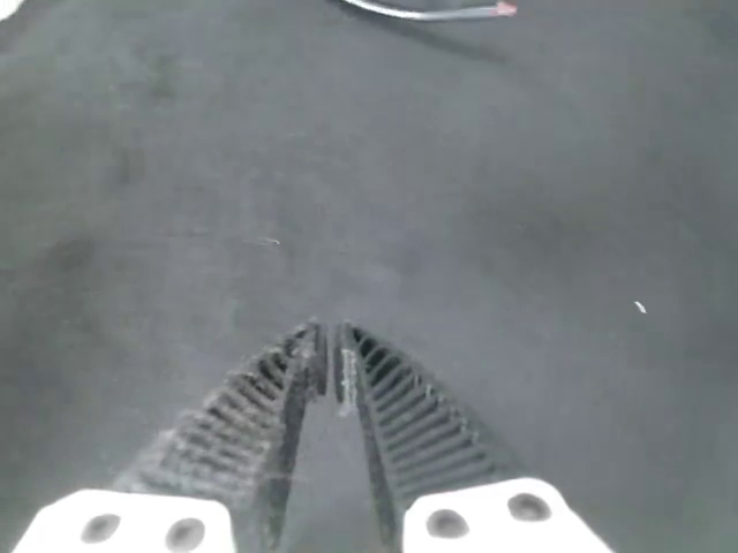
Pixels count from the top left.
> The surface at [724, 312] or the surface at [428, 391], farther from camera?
The surface at [724, 312]
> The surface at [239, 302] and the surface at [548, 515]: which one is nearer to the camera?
The surface at [548, 515]
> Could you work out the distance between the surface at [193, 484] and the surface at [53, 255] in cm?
14.7 cm
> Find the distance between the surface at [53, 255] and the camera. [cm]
19.3 cm
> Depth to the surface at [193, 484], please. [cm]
8.1 cm
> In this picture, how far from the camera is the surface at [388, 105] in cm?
18.9 cm
